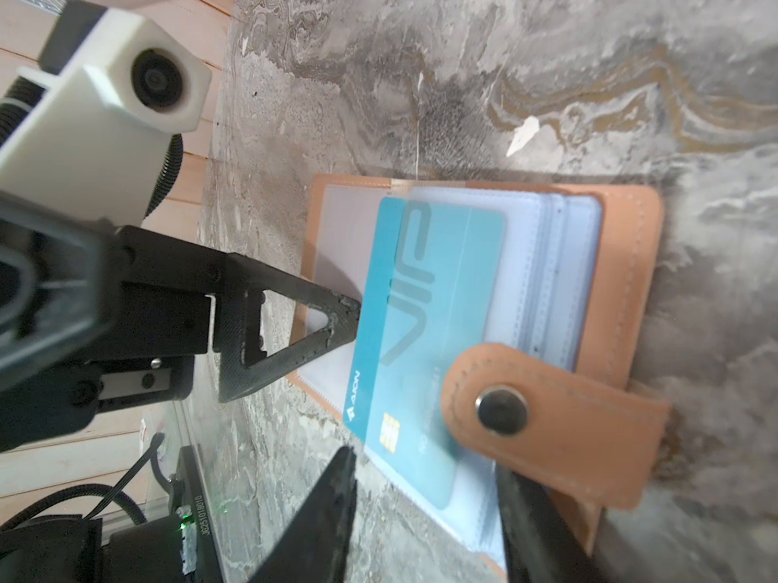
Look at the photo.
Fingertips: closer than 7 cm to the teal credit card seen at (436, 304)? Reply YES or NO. YES
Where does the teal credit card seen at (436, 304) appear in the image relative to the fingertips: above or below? In the image, the teal credit card seen at (436, 304) is above the fingertips.
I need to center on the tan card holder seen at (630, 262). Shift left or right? Should be right.
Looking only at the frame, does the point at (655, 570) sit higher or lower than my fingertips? The point at (655, 570) is lower in the frame.
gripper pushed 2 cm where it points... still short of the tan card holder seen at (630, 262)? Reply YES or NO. NO
